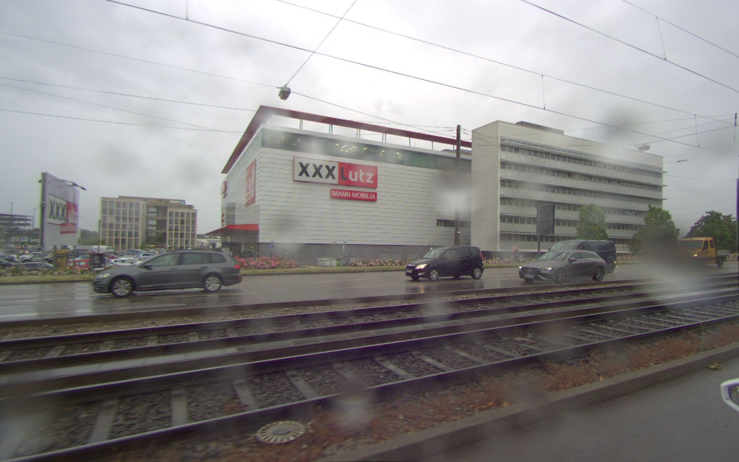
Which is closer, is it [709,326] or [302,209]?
[709,326]

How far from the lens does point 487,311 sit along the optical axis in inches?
358

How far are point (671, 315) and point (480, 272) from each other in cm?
989

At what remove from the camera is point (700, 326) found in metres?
7.60

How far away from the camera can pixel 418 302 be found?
10881 mm

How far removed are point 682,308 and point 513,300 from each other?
13.8 feet

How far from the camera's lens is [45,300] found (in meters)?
11.4

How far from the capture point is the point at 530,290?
43.8 ft

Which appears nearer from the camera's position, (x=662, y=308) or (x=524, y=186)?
(x=662, y=308)

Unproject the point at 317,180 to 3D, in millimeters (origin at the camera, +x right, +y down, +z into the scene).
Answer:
(-10830, -10151, 75278)

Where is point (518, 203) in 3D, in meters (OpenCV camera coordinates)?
(29.70, -5.85, 77.02)

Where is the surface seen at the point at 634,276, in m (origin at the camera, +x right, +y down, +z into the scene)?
(12.00, 1.88, 17.35)

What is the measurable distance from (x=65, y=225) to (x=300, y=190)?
48.0 metres

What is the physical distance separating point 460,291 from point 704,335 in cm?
654

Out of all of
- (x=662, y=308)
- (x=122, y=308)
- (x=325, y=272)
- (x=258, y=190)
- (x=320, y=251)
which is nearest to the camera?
(x=662, y=308)

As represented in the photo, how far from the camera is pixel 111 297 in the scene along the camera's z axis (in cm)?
1149

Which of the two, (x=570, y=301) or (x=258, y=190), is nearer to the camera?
(x=570, y=301)

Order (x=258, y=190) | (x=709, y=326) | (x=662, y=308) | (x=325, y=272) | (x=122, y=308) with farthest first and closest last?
(x=258, y=190)
(x=325, y=272)
(x=122, y=308)
(x=662, y=308)
(x=709, y=326)

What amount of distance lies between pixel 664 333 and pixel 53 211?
31274 millimetres

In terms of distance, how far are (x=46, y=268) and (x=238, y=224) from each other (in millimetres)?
45841

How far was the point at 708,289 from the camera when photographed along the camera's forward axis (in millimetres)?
12742

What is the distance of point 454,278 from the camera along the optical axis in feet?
58.3

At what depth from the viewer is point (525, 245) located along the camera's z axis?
77823mm
